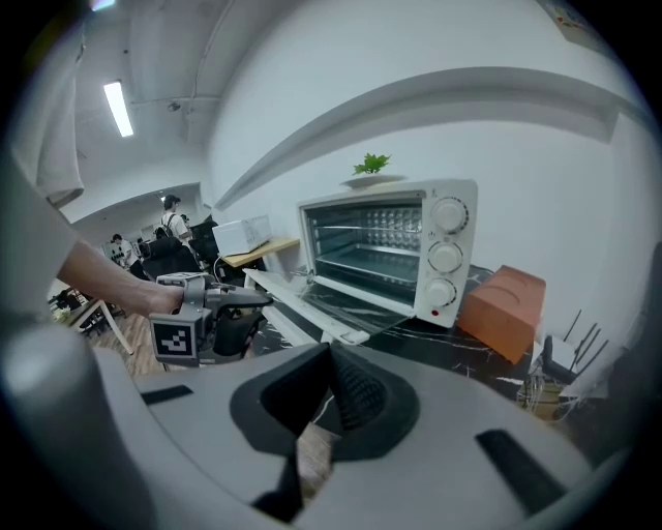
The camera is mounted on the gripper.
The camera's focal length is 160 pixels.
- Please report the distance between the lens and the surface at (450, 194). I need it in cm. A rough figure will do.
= 18
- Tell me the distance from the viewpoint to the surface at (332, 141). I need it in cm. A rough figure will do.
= 83
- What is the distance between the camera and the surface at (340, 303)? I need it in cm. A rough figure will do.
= 41
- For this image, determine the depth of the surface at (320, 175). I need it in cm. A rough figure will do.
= 99
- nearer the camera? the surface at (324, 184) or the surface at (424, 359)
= surface at (424, 359)
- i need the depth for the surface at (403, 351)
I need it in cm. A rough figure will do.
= 24
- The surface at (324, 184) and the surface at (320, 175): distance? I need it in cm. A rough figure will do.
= 8
